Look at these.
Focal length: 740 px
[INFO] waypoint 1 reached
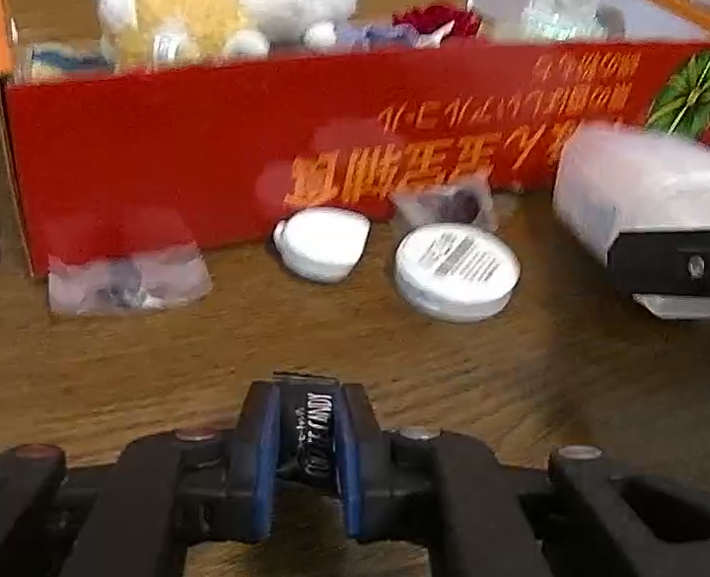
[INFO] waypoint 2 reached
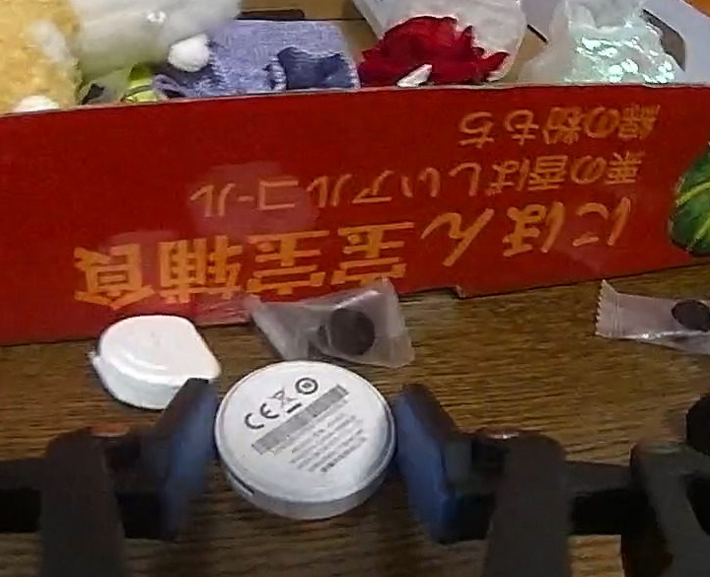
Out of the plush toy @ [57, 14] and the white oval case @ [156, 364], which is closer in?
The white oval case.
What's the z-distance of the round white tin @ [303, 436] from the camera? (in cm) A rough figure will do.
15 cm.
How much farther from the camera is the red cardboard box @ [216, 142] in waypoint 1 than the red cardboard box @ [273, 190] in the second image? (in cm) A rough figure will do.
5 cm.
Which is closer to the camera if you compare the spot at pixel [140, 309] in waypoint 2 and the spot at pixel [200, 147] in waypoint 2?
The spot at pixel [200, 147] in waypoint 2.
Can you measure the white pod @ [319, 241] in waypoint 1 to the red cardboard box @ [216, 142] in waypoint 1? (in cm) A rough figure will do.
5 cm.
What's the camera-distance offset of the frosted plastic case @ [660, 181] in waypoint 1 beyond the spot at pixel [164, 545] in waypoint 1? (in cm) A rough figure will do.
14 cm.
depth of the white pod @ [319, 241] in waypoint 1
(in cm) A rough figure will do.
24 cm.
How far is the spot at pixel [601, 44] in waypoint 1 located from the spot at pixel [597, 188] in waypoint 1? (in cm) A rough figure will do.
7 cm.
